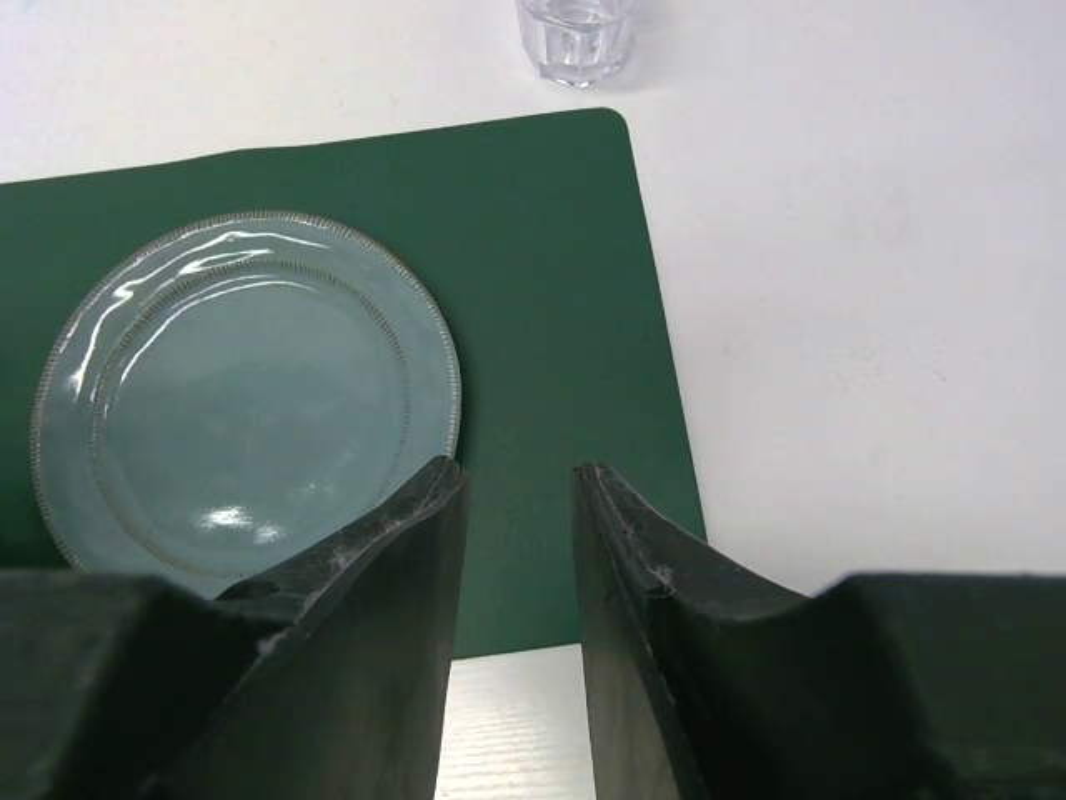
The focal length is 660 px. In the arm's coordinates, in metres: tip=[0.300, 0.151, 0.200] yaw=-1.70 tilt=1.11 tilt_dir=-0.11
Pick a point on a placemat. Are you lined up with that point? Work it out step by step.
Placemat: at (517, 215)
Going straight down, the gripper lands at: (532, 519)
Error right in the image ≈ -0.010 m
Error up in the image ≈ 0.172 m
Image right, in the arm's axes = (cos(yaw), sin(yaw)) = (cos(-1.70), sin(-1.70)) = (-0.129, -0.992)
Image up, in the arm's axes = (-sin(yaw), cos(yaw)) = (0.992, -0.129)
Move = error right × image right + error up × image up = -0.010 × (-0.129, -0.992) + 0.172 × (0.992, -0.129) = (0.172, -0.012) m
Target = tip + move = (0.300, 0.151) + (0.172, -0.012) = (0.472, 0.139) m
Distance to move = √(0.172² + (-0.012)²) = 0.172 m
Lined up (within 0.02 m)? 0.172 ≥ 0.02, so no
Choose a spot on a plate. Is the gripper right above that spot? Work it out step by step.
Plate: at (254, 382)
Going straight down, the gripper lands at: (532, 519)
Error right in the image ≈ -0.149 m
Error up in the image ≈ 0.070 m
Image right, in the arm's axes = (cos(yaw), sin(yaw)) = (cos(-1.70), sin(-1.70)) = (-0.129, -0.992)
Image up, in the arm's axes = (-sin(yaw), cos(yaw)) = (0.992, -0.129)
Move = error right × image right + error up × image up = -0.149 × (-0.129, -0.992) + 0.070 × (0.992, -0.129) = (0.089, 0.139) m
Target = tip + move = (0.300, 0.151) + (0.089, 0.139) = (0.389, 0.290) m
Distance to move = √(0.089² + 0.139²) = 0.165 m
Lined up (within 0.02 m)? 0.165 ≥ 0.02, so no
